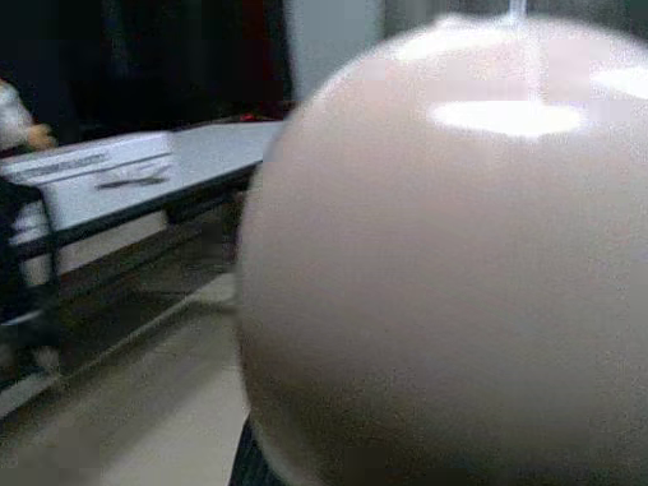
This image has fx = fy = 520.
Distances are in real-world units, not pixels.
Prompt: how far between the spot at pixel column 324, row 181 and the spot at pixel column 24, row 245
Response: Roughly 69.6cm.

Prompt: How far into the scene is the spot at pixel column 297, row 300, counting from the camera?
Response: Roughly 7.3cm.

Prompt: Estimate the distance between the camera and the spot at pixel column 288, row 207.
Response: Roughly 7.6cm.

